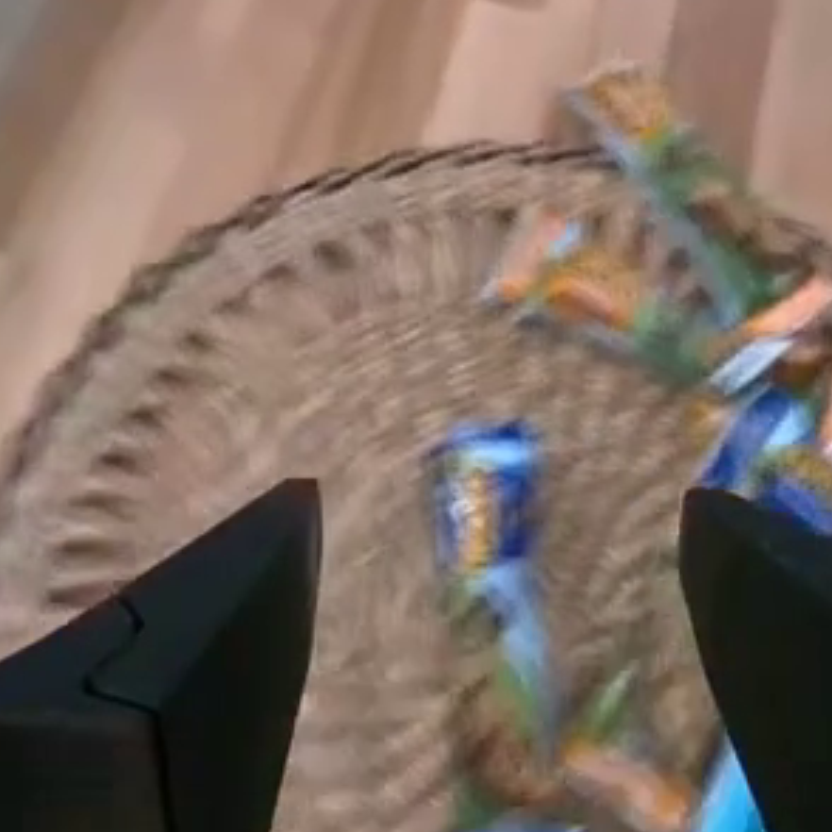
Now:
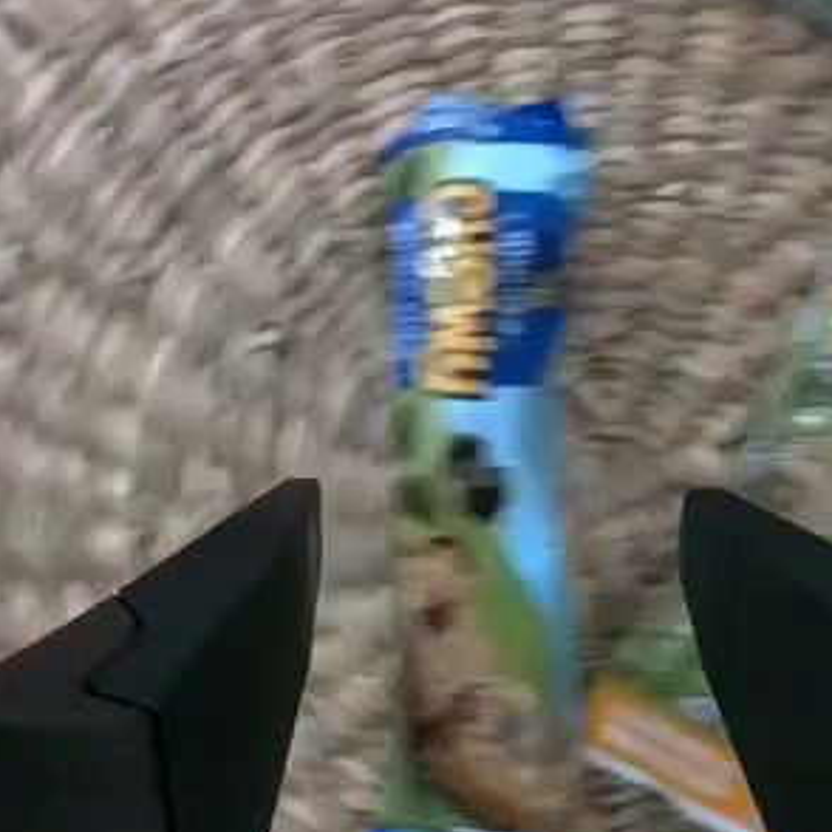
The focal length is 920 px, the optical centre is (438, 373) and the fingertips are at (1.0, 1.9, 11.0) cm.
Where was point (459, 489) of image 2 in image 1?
[483, 620]
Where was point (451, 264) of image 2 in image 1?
[473, 506]
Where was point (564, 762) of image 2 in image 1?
[554, 773]
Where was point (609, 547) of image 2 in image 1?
[568, 664]
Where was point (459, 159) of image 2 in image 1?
[473, 451]
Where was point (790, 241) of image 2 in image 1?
[654, 486]
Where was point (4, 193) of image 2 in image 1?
[230, 484]
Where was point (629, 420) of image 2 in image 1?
[572, 593]
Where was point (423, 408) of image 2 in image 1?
[458, 586]
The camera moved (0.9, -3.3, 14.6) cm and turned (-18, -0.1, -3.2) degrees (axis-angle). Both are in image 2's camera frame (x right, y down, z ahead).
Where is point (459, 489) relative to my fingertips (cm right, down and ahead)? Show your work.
In image 1: (483, 620)
Lens distortion: small
Corrected for the turn = (483, 620) rotated by (18, 0.1, 3.2) degrees = (478, 327)
Parallax in y = 327 - 489 = -162 px
Pixels from centre = 327 - 373 = -46 px
Depth = (focal length * move down - pixels from centre * move ahead) / parallax = (920 * (-3.3) - (-46) * 14.6) / (-162) = (-3036 - (-671.6)) / (-162) = -2364.4 / (-162) = 14.6 cm
Right of the camera = (x - centre x) * depth / focal length = (459 - 438) * 14.6 / 920 = 0.3 cm
Down from the camera = (y - centre y) * depth / focal length = (489 - 373) * 14.6 / 920 = 1.8 cm
From the fingertips = (right, down, depth) - fingertips = (0.3, 1.8, 14.6) - (1.0, 1.9, 11.0) = (-0.7, -0.1, 3.6) cm
Would the fingertips close on that exact spot? no
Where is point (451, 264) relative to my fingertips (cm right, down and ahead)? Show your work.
In image 1: (473, 506)
Lens distortion: small
Corrected for the turn = (473, 506) rotated by (18, 0.1, 3.2) degrees = (475, 216)
Parallax in y = 216 - 264 = -48 px
Pixels from centre = 216 - 373 = -157 px
Depth = (focal length * move down - pixels from centre * move ahead) / parallax = (920 * (-3.3) - (-157) * 14.6) / (-48) = (-3036 - (-2292.2)) / (-48) = -743.8 / (-48) = 15.5 cm
Right of the camera = (x - centre x) * depth / focal length = (451 - 438) * 15.5 / 920 = 0.2 cm
Down from the camera = (y - centre y) * depth / focal length = (264 - 373) * 15.5 / 920 = -1.8 cm
From the fingertips = (right, down, depth) - fingertips = (0.2, -1.8, 15.5) - (1.0, 1.9, 11.0) = (-0.8, -3.7, 4.5) cm
Would the fingertips close on that exact spot? no
